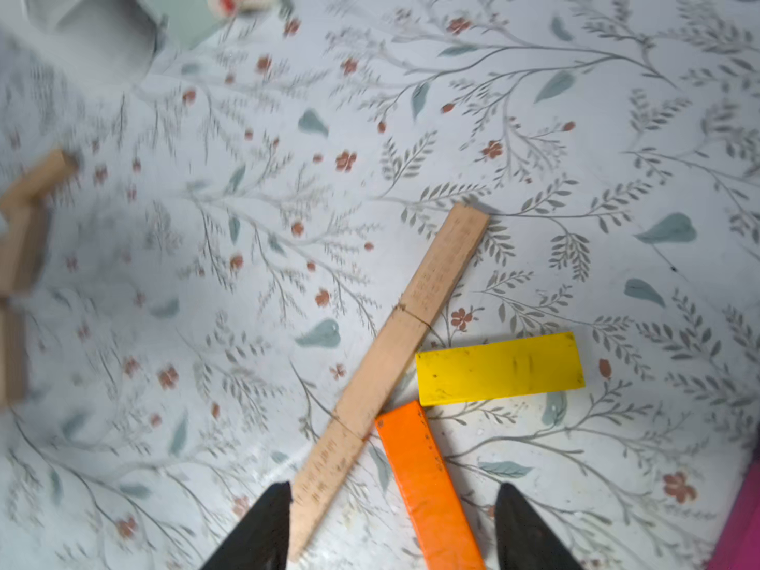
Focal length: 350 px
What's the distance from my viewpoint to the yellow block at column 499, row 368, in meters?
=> 0.199 meters, roughly.
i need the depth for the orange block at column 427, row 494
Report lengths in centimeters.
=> The camera is 19.4 centimeters from the orange block at column 427, row 494.
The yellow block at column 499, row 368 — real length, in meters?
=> Looks like 0.091 meters.
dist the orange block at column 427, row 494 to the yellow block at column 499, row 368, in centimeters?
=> Straight line: 7.7 centimeters.
